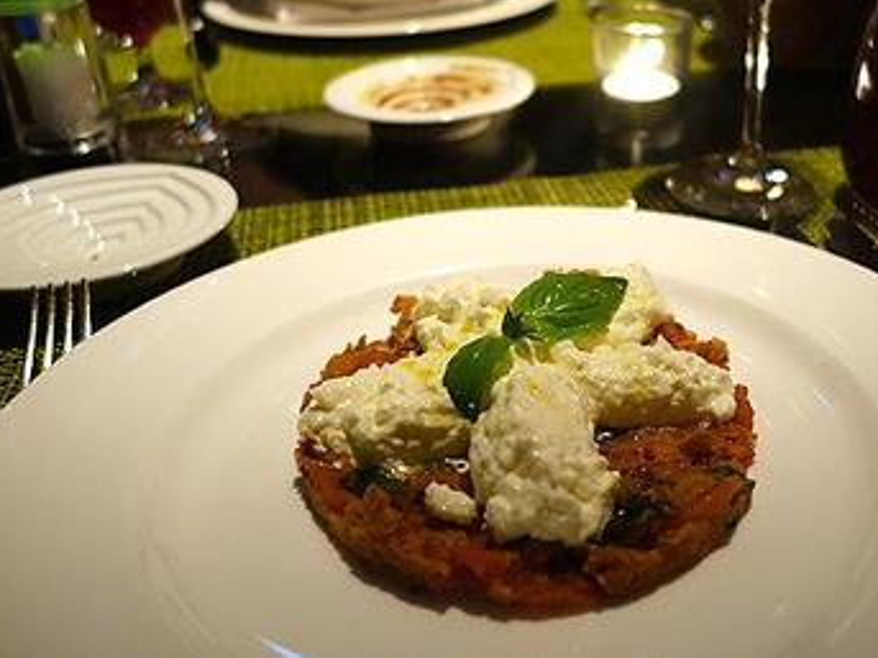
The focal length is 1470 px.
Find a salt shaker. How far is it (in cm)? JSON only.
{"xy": [39, 24], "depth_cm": 75.0}
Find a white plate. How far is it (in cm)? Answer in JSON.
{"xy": [387, 21], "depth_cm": 96.8}
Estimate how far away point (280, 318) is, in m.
0.60
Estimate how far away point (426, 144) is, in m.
0.78
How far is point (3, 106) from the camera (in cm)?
76.7
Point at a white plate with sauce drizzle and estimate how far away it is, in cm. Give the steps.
Position in the image: (431, 90)
Endpoints: (323, 96), (533, 83)
Apparent size = √((533 - 323)² + (96 - 83)²) = 210 px
Real size ≈ 11.2 cm
Distance from the camera = focal length × real size / apparent size = 1470 × 11.2 / 210 = 78.4 cm
